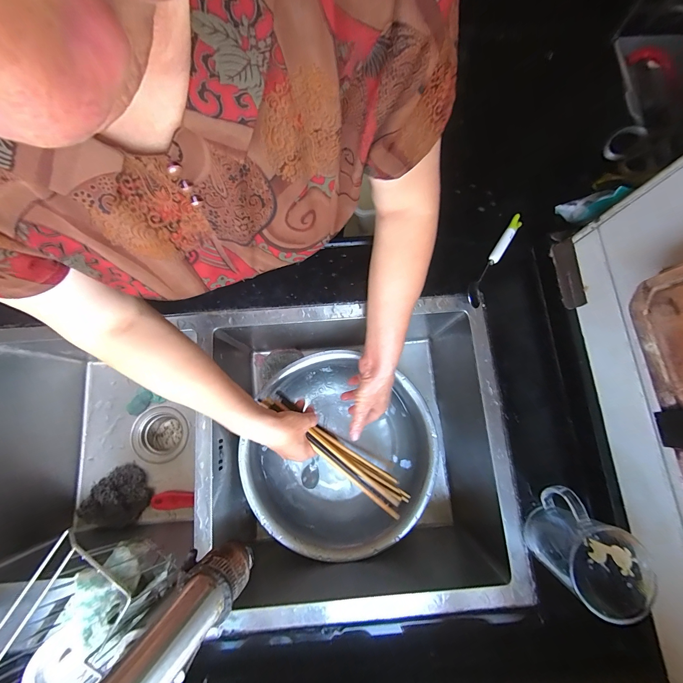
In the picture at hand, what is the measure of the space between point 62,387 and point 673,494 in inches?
35.75

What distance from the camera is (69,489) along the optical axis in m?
0.55

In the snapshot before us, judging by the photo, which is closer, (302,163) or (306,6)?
(306,6)

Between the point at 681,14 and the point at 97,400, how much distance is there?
130.8 cm

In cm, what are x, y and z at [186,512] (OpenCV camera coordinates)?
(-30.1, 33.3, 59.8)

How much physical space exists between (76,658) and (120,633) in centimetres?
9.9

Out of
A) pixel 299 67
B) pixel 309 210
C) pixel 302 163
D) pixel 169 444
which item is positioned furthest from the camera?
pixel 169 444

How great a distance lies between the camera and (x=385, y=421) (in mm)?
621

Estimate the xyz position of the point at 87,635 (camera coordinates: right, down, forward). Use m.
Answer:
(-0.269, 0.311, 0.324)

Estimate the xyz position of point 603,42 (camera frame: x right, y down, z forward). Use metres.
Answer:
(0.532, -0.607, 0.623)

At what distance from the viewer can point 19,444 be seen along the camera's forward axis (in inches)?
19.18

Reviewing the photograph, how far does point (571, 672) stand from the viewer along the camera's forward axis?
1.312ft

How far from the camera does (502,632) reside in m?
0.47

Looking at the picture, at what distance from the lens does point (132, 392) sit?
0.61 meters

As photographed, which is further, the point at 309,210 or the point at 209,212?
the point at 309,210

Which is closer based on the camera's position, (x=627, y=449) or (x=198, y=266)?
(x=198, y=266)

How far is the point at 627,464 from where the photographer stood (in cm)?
37.2

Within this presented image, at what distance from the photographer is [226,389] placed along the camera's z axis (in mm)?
394

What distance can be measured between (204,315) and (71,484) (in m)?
0.42

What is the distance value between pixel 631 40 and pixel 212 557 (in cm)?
99.6

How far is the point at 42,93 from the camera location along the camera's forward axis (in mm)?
60

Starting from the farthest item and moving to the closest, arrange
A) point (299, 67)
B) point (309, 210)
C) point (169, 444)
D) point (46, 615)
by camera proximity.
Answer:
point (169, 444) → point (46, 615) → point (309, 210) → point (299, 67)

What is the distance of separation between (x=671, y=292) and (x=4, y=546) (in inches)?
33.30
